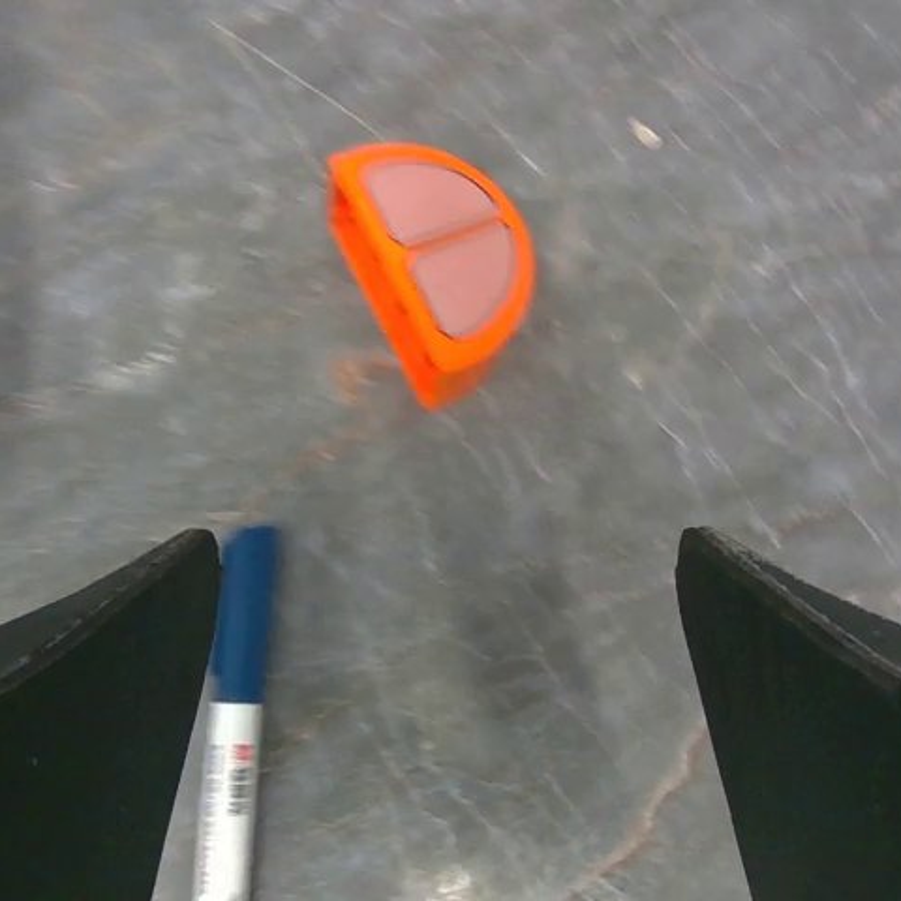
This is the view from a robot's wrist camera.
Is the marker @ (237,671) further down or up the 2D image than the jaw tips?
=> down
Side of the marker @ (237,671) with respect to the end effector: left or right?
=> left
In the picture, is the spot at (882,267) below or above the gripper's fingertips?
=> above
